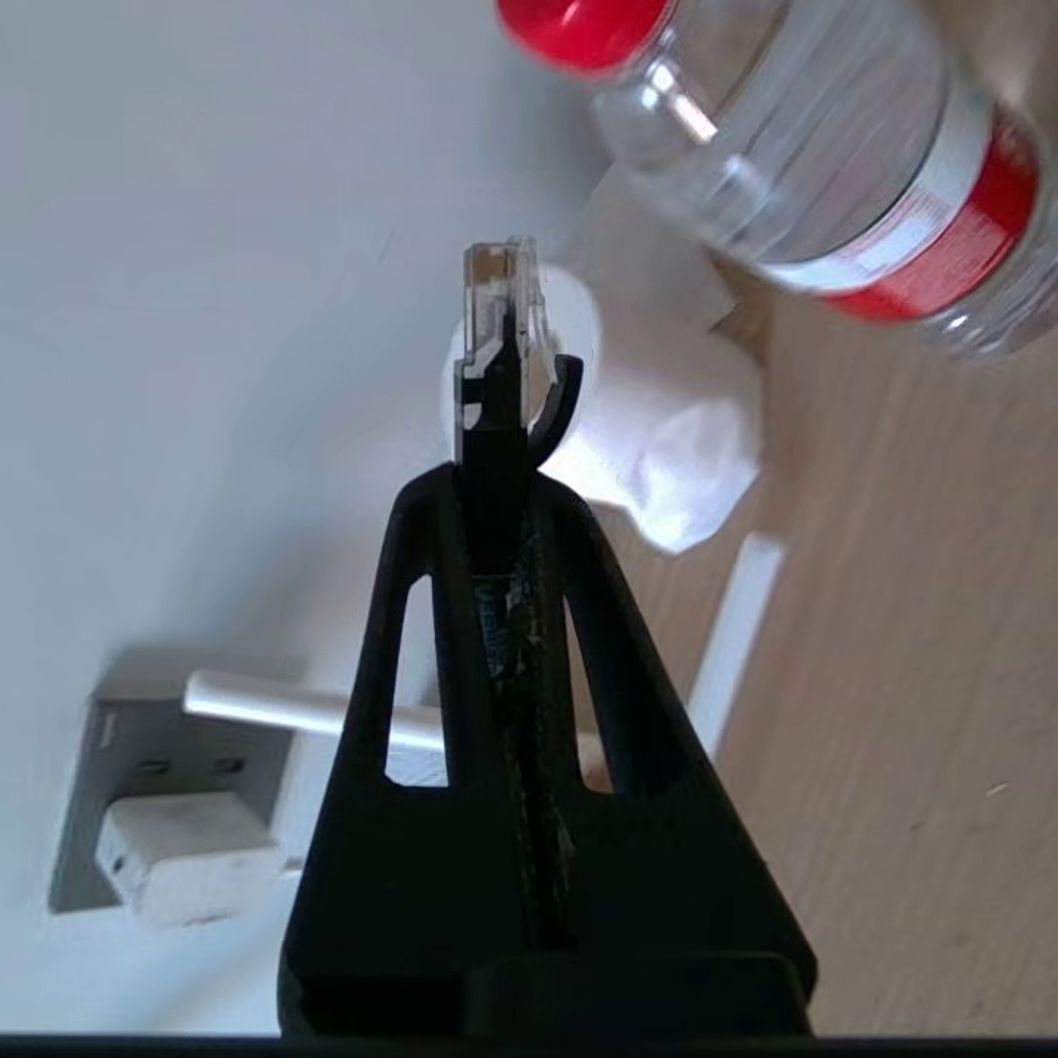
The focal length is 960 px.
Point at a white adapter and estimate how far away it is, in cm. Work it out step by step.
Location: (187, 861)
Endpoints: (96, 866), (282, 853)
Span in the image = √((282 - 96)² + (866 - 853)²) = 186 px
Real span ≈ 7.5 cm
Distance from the camera = focal length · real span / span in the image = 960 · 7.5 / 186 = 38.7 cm
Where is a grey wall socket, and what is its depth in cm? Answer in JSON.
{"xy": [127, 736], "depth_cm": 38.4}
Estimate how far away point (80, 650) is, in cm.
37.0
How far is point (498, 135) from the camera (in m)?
0.411
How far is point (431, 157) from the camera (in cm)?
39.6
